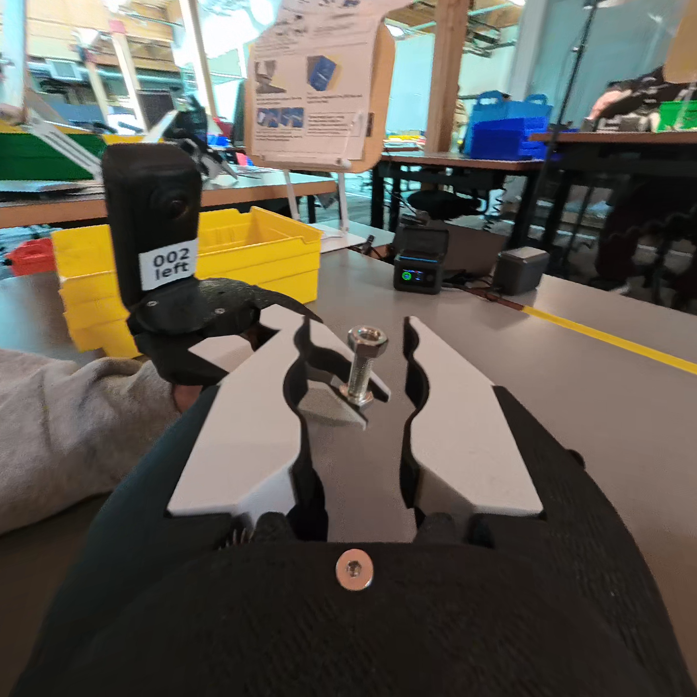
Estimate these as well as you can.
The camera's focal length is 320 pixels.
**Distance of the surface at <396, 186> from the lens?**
245 cm.

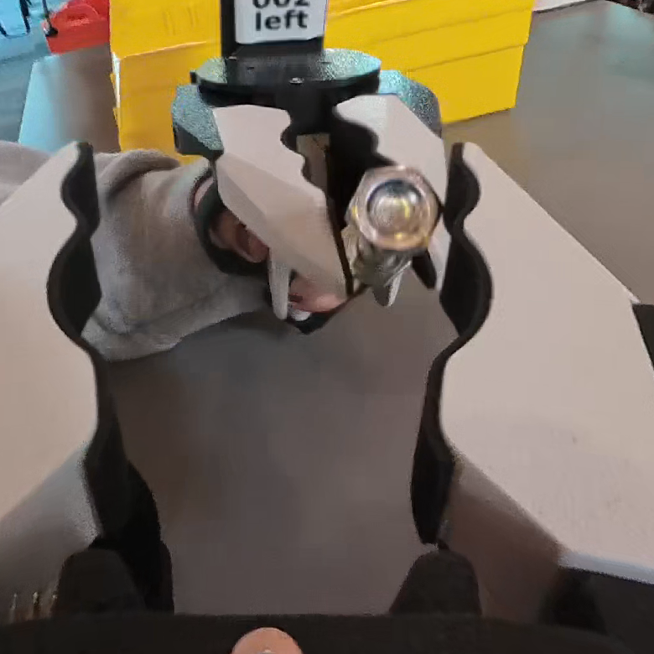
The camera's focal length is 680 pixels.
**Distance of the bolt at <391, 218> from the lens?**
13 cm.

